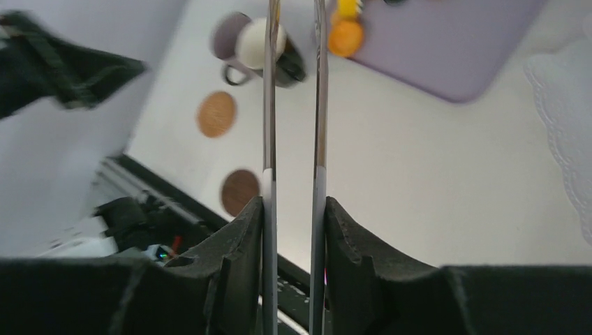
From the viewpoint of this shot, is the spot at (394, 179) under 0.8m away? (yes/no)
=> yes
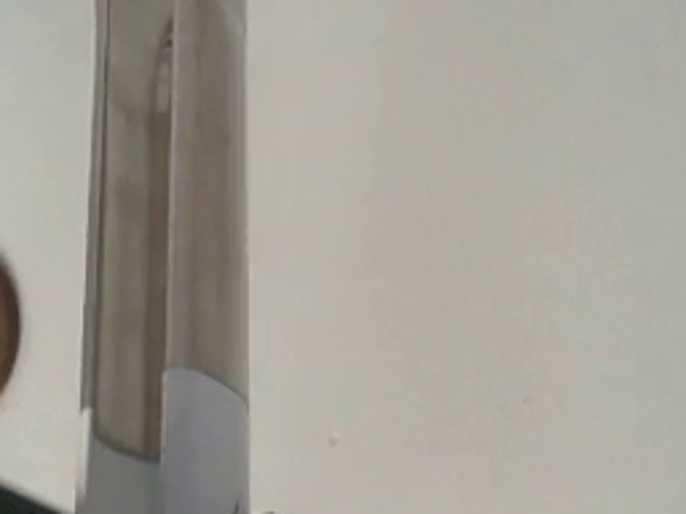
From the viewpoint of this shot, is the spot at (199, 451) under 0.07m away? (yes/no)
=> no
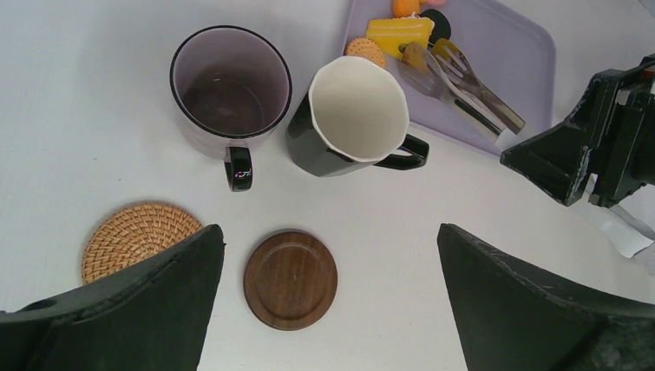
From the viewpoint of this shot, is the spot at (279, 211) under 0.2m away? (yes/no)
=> no
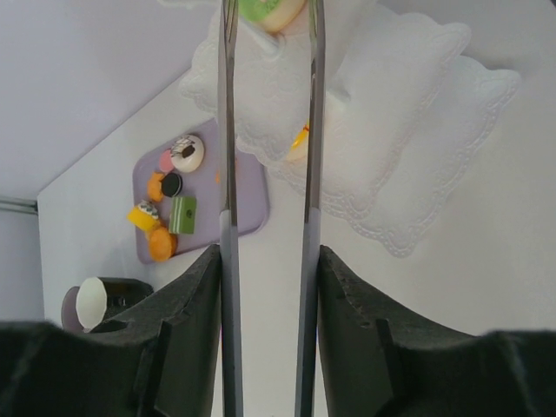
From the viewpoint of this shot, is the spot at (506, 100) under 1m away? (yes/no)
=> yes
